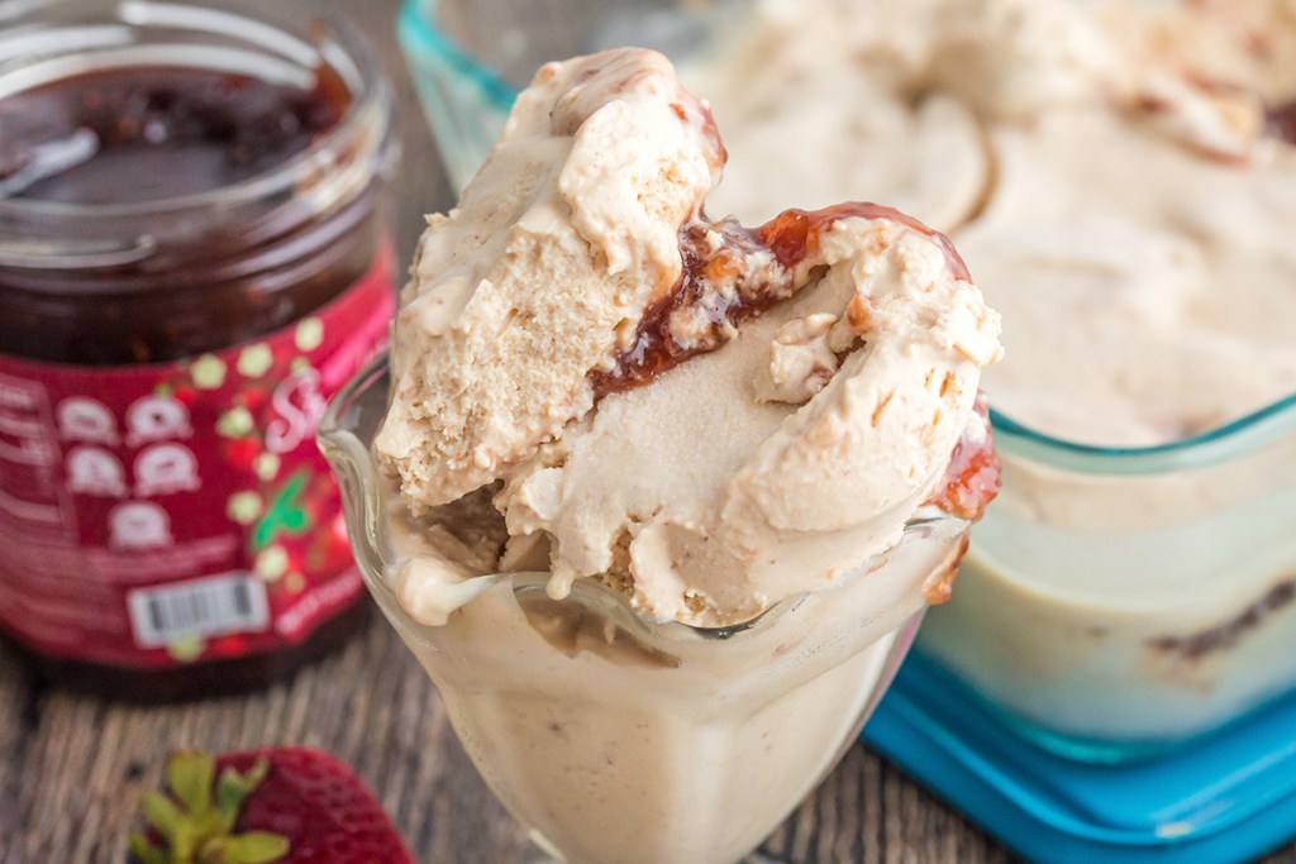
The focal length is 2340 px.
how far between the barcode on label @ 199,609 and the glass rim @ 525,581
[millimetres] 154 mm
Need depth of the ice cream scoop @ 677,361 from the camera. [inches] 12.7 in
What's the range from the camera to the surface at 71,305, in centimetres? 41.4 cm
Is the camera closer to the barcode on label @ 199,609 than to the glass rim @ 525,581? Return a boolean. False
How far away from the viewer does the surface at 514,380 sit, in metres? 0.321 m
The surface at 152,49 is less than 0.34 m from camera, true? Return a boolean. False
